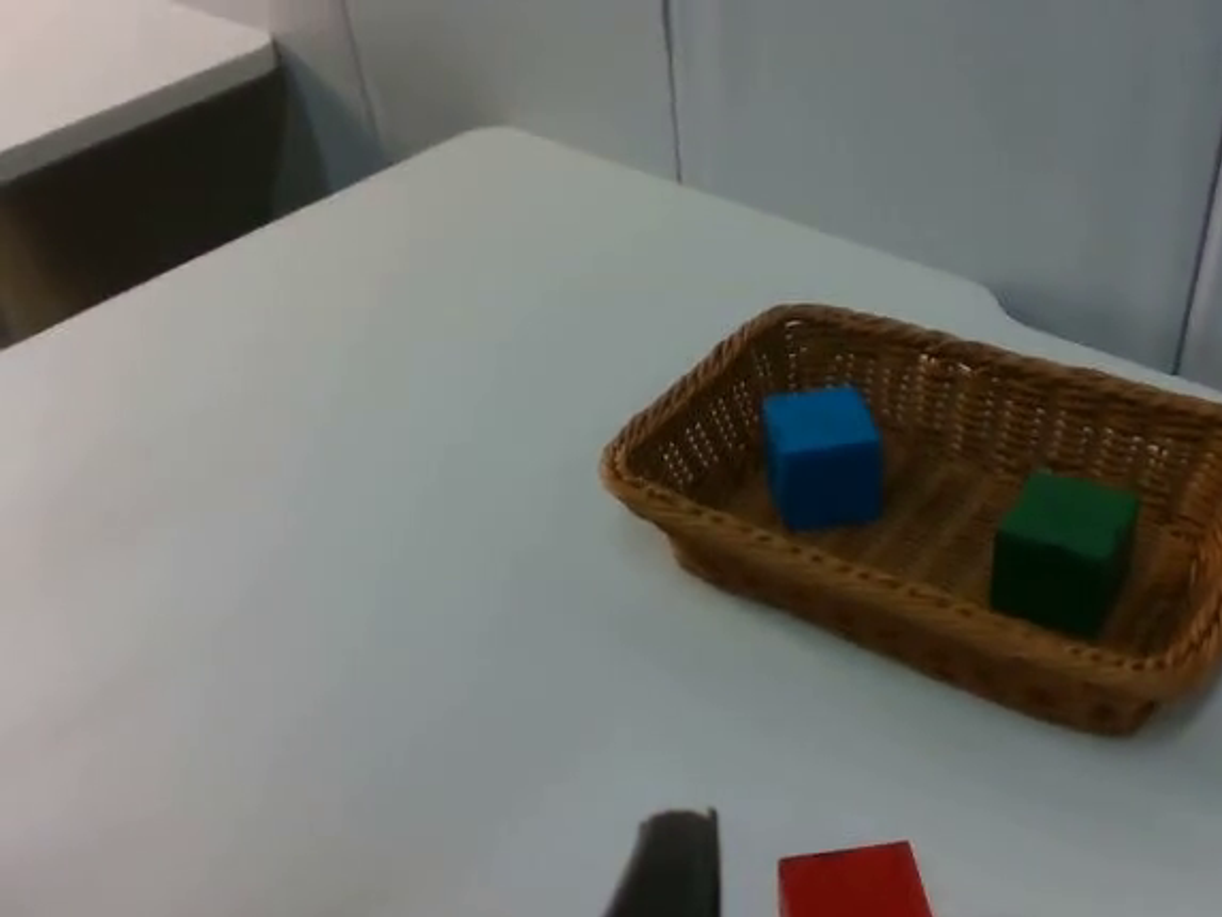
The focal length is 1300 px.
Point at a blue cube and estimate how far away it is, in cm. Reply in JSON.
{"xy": [822, 436], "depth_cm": 63.3}
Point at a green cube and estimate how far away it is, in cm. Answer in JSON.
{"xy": [1063, 542], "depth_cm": 56.2}
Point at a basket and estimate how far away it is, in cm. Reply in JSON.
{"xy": [973, 416], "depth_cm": 68.4}
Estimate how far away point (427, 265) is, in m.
0.924
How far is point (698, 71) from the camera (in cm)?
92.0
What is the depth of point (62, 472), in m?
0.757
